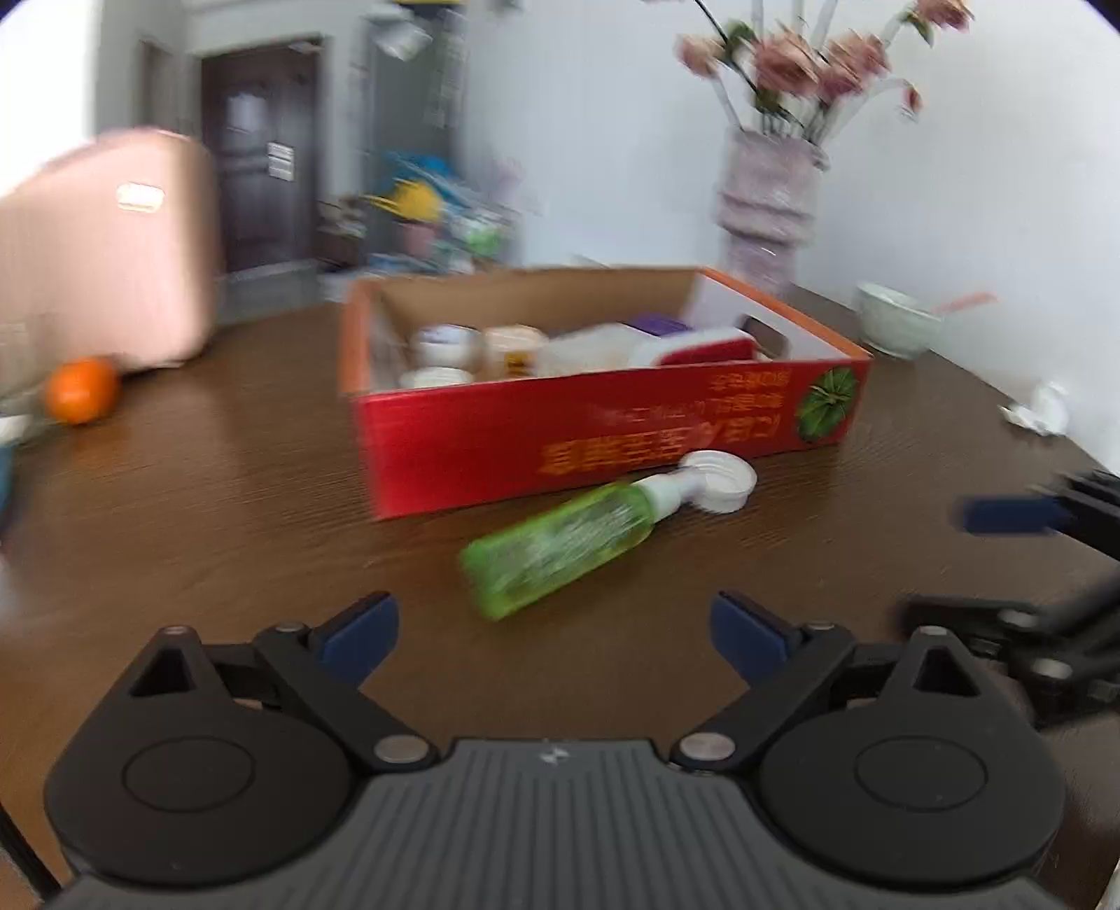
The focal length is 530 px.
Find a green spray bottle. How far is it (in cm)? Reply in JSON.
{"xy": [534, 557], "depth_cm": 20.6}
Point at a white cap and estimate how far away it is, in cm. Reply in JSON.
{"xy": [717, 481], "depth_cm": 26.6}
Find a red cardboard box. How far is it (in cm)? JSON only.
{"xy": [453, 446], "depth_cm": 24.0}
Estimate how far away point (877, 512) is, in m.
0.28
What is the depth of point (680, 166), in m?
1.05
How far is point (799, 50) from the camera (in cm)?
34.3
